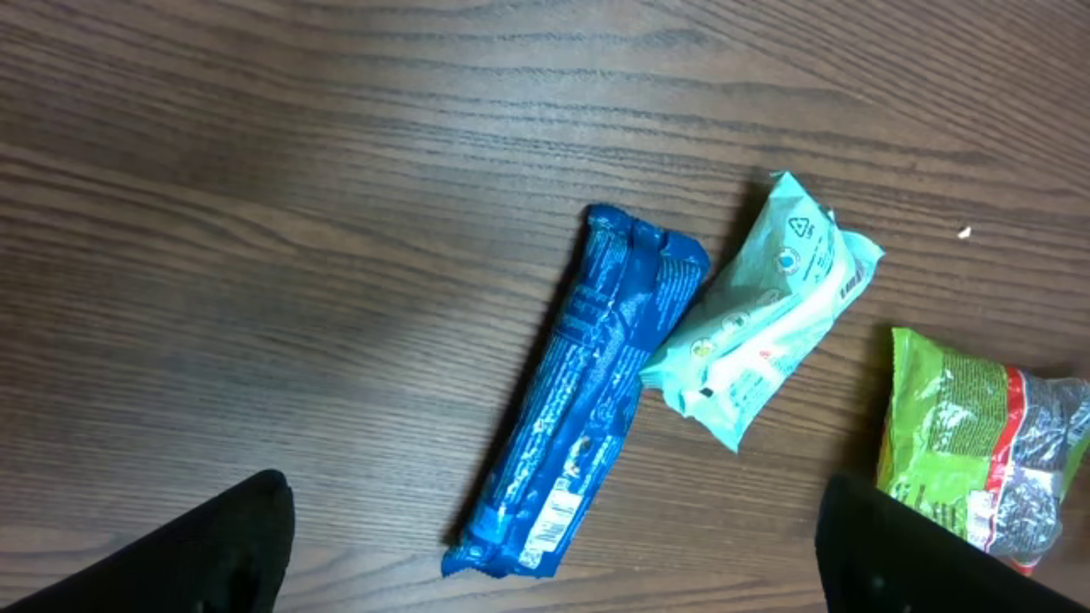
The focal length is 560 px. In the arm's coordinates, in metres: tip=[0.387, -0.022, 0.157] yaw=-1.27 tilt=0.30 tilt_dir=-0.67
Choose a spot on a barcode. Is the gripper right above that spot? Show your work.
Barcode: pixel (562, 504)
Going straight down, the gripper lands at: (456, 279)
Error right in the picture ≈ 0.046 m
Error up in the picture ≈ -0.109 m
Picture right, in the arm's axes = (cos(yaw), sin(yaw)) = (cos(-1.27), sin(-1.27)) = (0.296, -0.955)
Picture up, in the arm's axes = (-sin(yaw), cos(yaw)) = (0.955, 0.296)
Move = error right * picture right + error up * picture up = 0.046 * (0.296, -0.955) + (-0.109) * (0.955, 0.296) = (-0.090, -0.076) m
Goal = tip + move = (0.387, -0.022) + (-0.090, -0.076) = (0.297, -0.098) m
Distance to move = sqrt((-0.090)^2 + (-0.076)^2) = 0.118 m
Lined up (within 0.02 m)? 0.118 >= 0.02, so no
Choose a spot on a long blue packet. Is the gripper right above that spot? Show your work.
Long blue packet: pixel (644, 263)
Going straight down, the gripper lands at: (456, 279)
Error right in the picture ≈ 0.080 m
Error up in the picture ≈ 0.009 m
Picture right, in the arm's axes = (cos(yaw), sin(yaw)) = (cos(-1.27), sin(-1.27)) = (0.296, -0.955)
Picture up, in the arm's axes = (-sin(yaw), cos(yaw)) = (0.955, 0.296)
Move = error right * picture right + error up * picture up = 0.080 * (0.296, -0.955) + 0.009 * (0.955, 0.296) = (0.032, -0.074) m
Goal = tip + move = (0.387, -0.022) + (0.032, -0.074) = (0.419, -0.096) m
Distance to move = sqrt(0.032^2 + (-0.074)^2) = 0.081 m
Lined up (within 0.02 m)? 0.081 >= 0.02, so no
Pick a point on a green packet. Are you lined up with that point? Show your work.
Green packet: pixel (985, 440)
Going straight down, the gripper lands at: (456, 279)
Error right in the picture ≈ 0.287 m
Error up in the picture ≈ -0.096 m
Picture right, in the arm's axes = (cos(yaw), sin(yaw)) = (cos(-1.27), sin(-1.27)) = (0.296, -0.955)
Picture up, in the arm's axes = (-sin(yaw), cos(yaw)) = (0.955, 0.296)
Move = error right * picture right + error up * picture up = 0.287 * (0.296, -0.955) + (-0.096) * (0.955, 0.296) = (-0.007, -0.303) m
Goal = tip + move = (0.387, -0.022) + (-0.007, -0.303) = (0.380, -0.325) m
Distance to move = sqrt((-0.007)^2 + (-0.303)^2) = 0.303 m
Lined up (within 0.02 m)? 0.303 >= 0.02, so no
